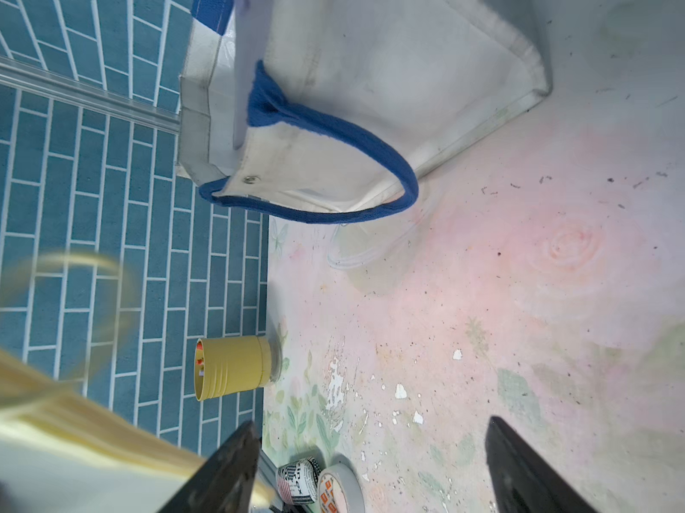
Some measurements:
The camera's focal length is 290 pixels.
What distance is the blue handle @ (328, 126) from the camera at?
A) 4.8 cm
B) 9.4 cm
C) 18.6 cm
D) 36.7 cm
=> C
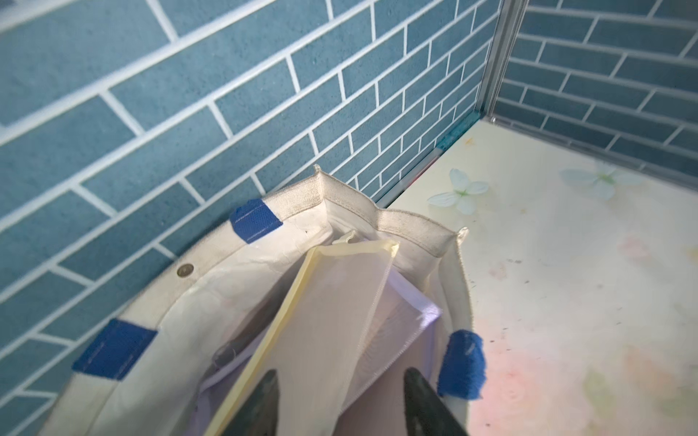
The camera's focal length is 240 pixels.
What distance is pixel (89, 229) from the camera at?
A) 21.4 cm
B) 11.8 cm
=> A
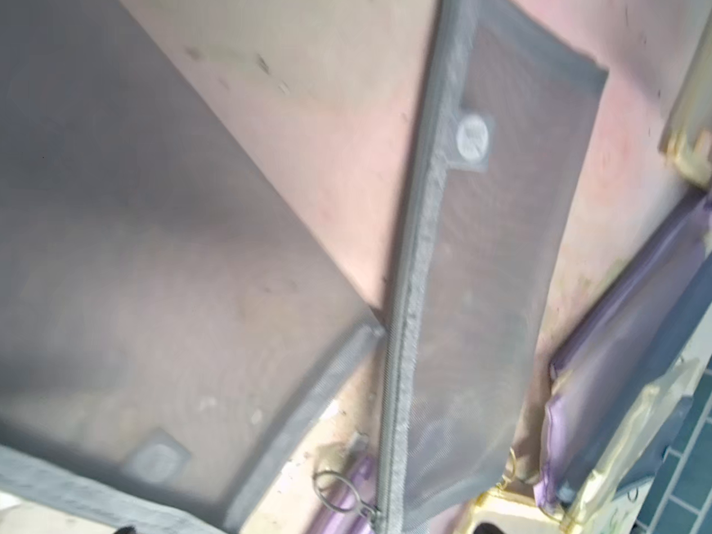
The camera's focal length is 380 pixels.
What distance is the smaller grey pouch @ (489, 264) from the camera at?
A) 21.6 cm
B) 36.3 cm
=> A
